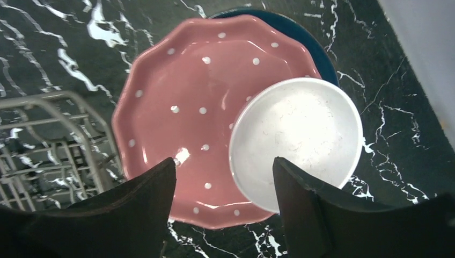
Operator: which way from the white bowl at x=299, y=123 is the gripper in the image, left or right?
Robot: left
Operator: Could you check whether the gripper is right or left of the dark blue dish at x=283, y=24 in this image?
Robot: left
Operator: Imagine someone sliding the pink speckled plate at x=220, y=59 over to the white bowl at x=299, y=123. Right or left, in the image?
Robot: right
Operator: i'm wondering: would 0.3 meters forward take the fingertips past the dark blue dish at x=283, y=24?
Robot: yes
Operator: is the pink speckled plate at x=220, y=59 down or up from the white bowl at x=299, y=123 in the photo? one word answer
Robot: up
